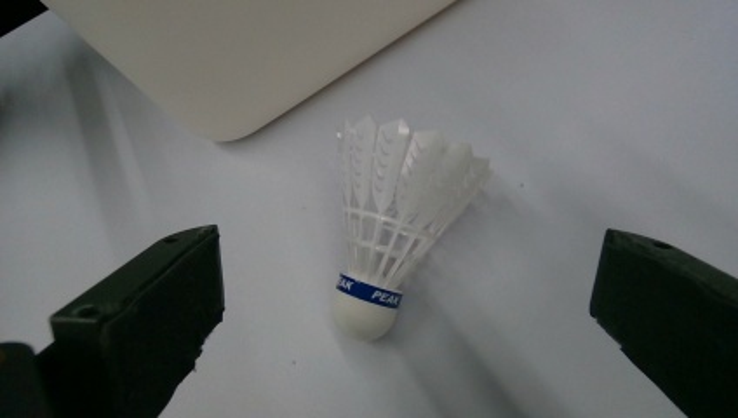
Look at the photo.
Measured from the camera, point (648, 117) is 0.168 meters away.
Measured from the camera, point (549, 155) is 0.172 meters away.
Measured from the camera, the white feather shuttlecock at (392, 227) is 0.136 meters away.
